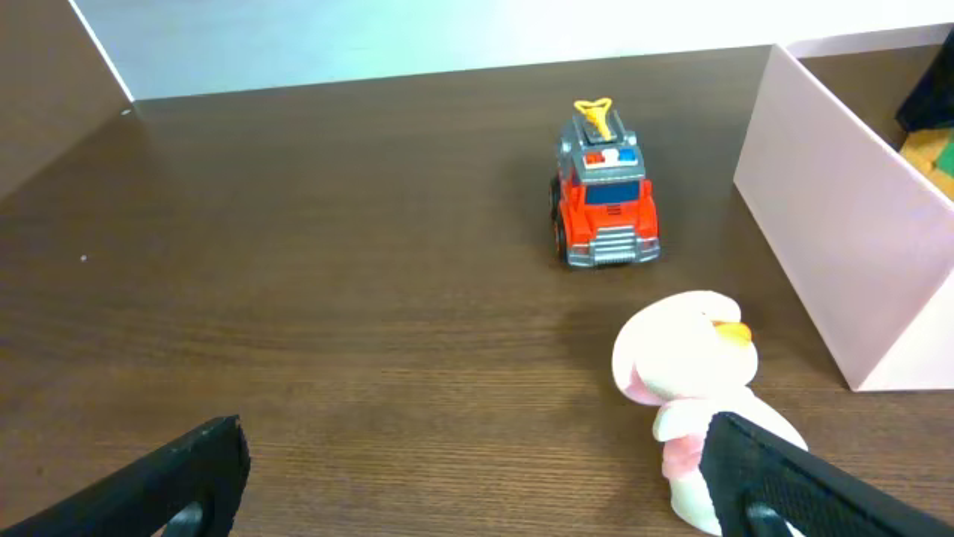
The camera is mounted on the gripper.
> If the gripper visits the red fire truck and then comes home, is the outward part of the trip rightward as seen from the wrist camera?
yes
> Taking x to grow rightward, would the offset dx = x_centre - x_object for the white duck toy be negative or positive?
negative
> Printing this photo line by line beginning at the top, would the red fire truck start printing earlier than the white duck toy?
yes
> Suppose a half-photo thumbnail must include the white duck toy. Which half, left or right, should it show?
right
